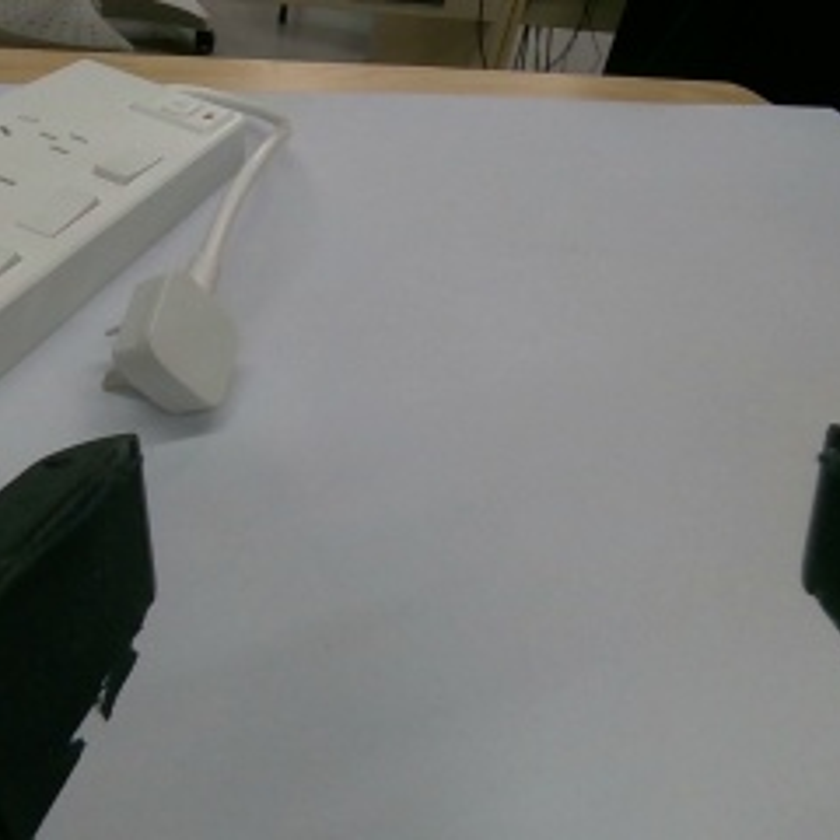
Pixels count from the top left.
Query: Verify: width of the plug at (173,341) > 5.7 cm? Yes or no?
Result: no
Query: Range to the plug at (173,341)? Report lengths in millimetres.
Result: It's roughly 227 mm from the lens.
